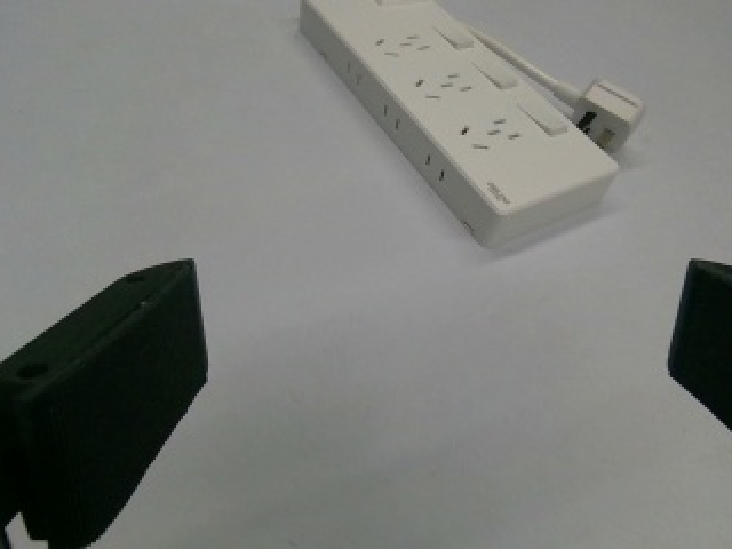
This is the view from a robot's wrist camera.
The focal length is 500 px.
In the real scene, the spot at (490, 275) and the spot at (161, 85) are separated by 21.2 centimeters, point to point.
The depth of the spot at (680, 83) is 35.2 centimeters.
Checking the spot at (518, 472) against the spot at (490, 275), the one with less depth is the spot at (518, 472).
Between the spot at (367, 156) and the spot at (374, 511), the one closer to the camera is the spot at (374, 511).
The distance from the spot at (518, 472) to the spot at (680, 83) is 33.0 centimeters.
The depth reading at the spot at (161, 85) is 28.9 centimeters.
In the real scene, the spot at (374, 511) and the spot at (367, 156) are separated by 17.7 centimeters, point to point.
